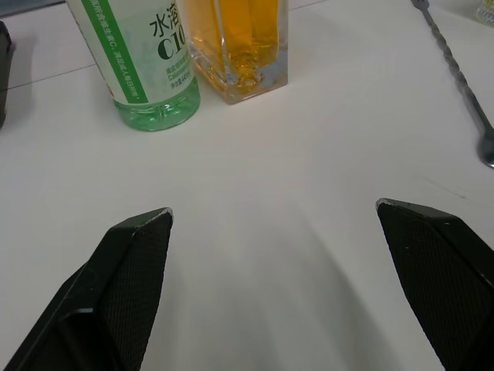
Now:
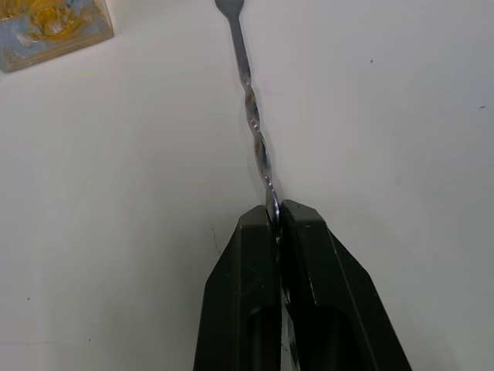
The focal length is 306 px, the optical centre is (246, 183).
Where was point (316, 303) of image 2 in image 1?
on the gripper
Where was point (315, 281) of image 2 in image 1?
on the gripper
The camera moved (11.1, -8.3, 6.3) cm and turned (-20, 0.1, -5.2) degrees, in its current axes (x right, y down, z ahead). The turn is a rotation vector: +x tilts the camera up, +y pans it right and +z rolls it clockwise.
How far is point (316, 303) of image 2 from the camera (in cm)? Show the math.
In image 1: it moves with the camera, so can't triangulate
Depth ≈ 5.9 cm
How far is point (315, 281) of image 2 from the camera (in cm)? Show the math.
In image 1: it moves with the camera, so can't triangulate
Depth ≈ 6.2 cm
